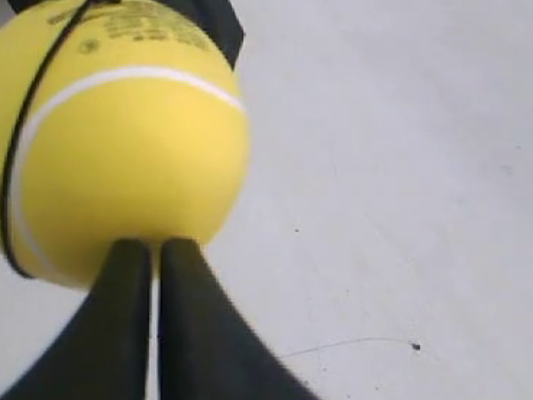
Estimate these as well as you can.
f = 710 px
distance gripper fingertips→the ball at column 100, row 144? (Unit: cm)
2.6 centimeters
